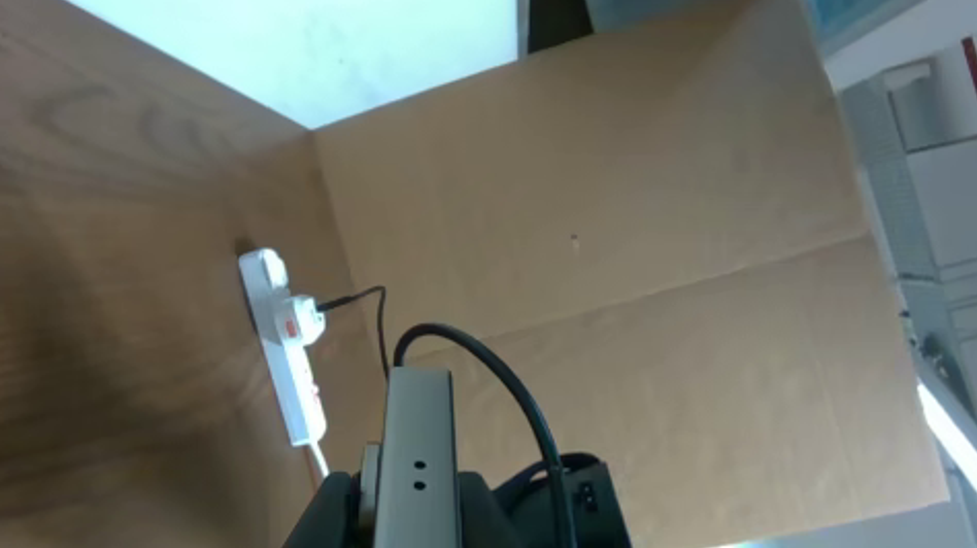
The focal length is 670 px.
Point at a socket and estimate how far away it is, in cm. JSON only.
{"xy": [289, 365], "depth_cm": 68.2}
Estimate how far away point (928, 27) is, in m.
2.08
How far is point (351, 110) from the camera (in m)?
1.06
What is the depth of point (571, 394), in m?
1.05
